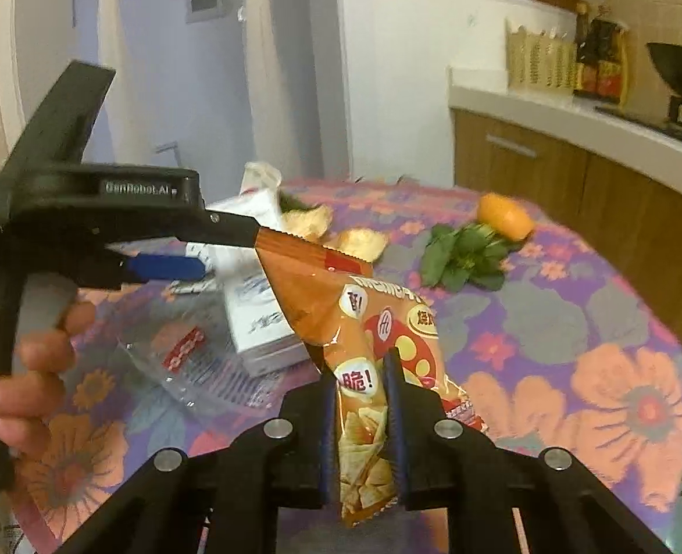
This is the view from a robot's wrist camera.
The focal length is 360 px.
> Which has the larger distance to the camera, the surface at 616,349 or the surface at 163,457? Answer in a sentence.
The surface at 616,349 sits farther back.
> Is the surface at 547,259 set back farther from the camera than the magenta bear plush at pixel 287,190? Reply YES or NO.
I can't see the magenta bear plush here.
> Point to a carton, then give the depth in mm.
254,304, 212 mm
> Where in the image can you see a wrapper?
202,362
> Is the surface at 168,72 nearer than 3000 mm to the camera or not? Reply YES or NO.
YES.
